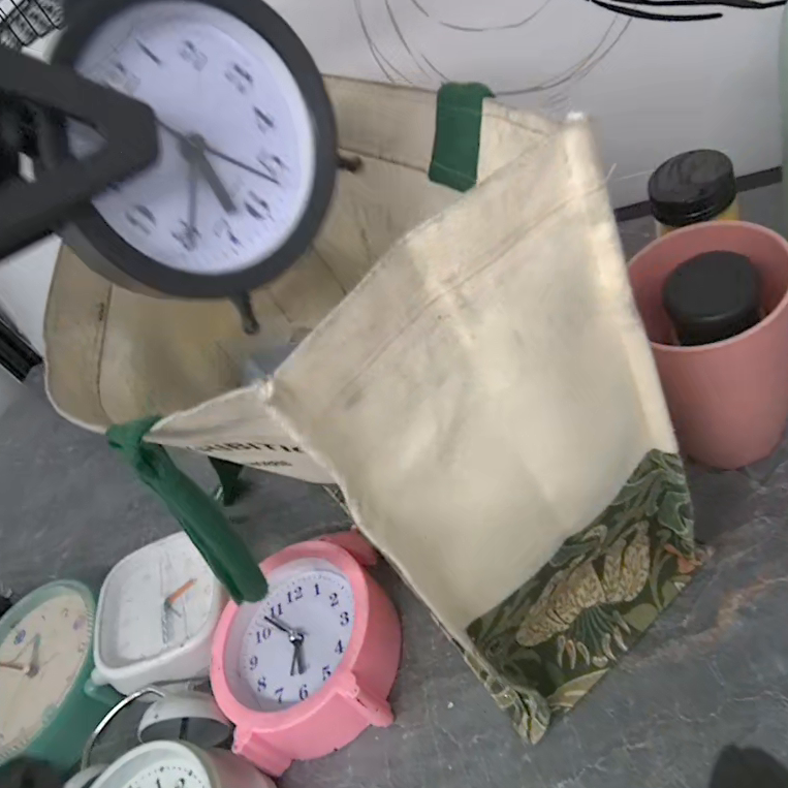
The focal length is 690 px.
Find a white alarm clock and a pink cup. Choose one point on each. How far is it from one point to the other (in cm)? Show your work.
White alarm clock: pixel (161, 598), depth ≈ 45.9 cm
Pink cup: pixel (732, 379), depth ≈ 30.7 cm
Offset across the image ≈ 33.0 cm
Depth offset = 45.9 - 30.7 = 15.2 cm
Total distance = sqrt(offset across the image^2 + depth offset^2) = sqrt(33.0^2 + 15.2^2) = 36.3 cm
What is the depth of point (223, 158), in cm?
20.8
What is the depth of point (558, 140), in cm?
20.2
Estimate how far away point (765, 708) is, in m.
0.297
